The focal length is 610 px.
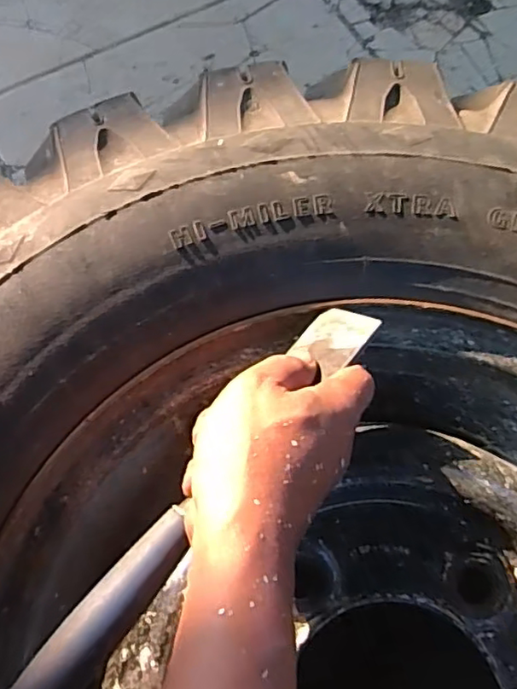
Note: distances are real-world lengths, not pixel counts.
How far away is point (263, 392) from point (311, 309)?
99 mm

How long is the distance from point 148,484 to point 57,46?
51.1 cm

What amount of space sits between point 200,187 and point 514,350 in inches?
8.24

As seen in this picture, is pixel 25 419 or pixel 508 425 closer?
pixel 25 419

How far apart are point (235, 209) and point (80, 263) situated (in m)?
0.092

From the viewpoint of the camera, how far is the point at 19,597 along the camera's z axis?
0.311 meters

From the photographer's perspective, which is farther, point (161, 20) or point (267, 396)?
point (161, 20)

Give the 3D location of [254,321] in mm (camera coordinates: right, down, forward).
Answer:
(-2, -13, 358)

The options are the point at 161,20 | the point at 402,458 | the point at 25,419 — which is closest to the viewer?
the point at 25,419

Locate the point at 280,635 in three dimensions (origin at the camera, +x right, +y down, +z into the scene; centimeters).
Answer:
(0.8, 10.3, 21.5)

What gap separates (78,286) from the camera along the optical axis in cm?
32.7

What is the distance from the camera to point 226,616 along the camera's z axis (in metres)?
0.214

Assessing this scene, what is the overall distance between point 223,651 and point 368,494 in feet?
0.540

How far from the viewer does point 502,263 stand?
0.361 meters

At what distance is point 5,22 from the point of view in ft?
2.137

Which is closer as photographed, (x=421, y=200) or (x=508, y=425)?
(x=421, y=200)

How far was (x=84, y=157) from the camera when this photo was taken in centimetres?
36.5

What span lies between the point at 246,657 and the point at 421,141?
0.298 metres

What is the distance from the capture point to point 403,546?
1.145ft

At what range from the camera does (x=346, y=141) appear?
1.198 feet

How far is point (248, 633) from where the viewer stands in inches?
8.26

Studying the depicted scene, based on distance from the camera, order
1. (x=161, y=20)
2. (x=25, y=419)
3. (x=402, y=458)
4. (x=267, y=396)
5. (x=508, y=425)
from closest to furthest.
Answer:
1. (x=267, y=396)
2. (x=25, y=419)
3. (x=402, y=458)
4. (x=508, y=425)
5. (x=161, y=20)

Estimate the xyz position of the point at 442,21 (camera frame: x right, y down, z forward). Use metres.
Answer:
(0.206, -0.363, 0.700)
